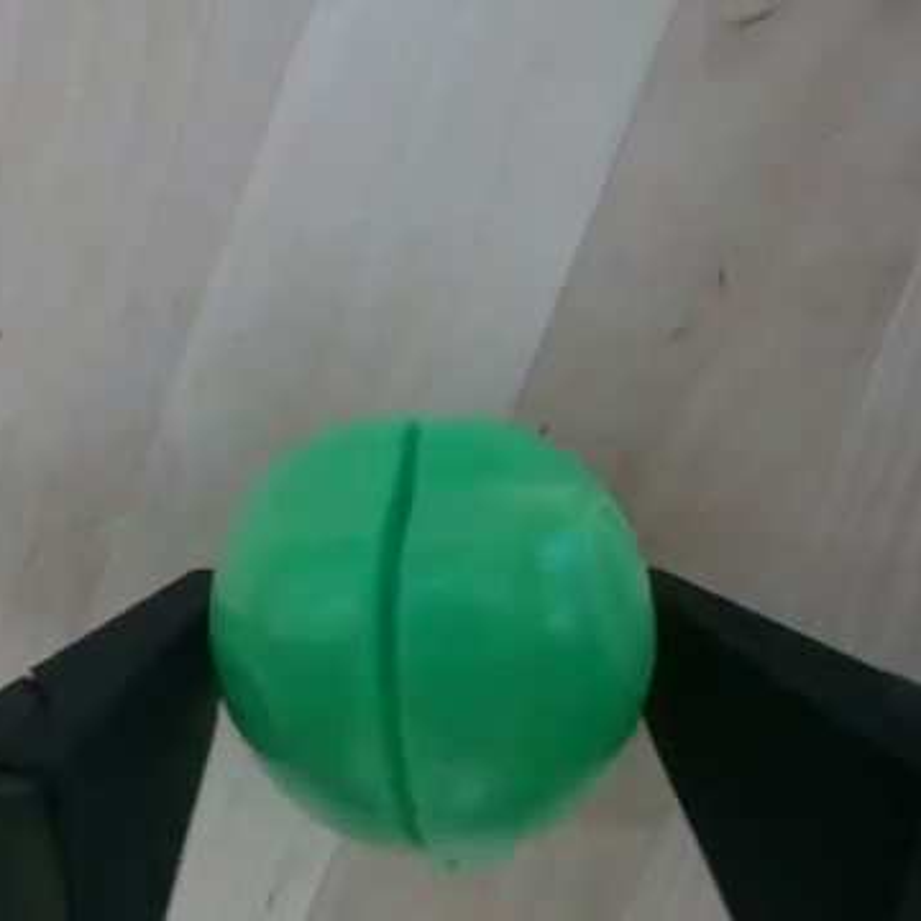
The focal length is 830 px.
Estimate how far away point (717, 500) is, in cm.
11.8
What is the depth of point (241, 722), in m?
0.085
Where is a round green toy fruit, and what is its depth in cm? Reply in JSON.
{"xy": [433, 597], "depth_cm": 7.6}
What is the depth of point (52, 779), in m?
0.059
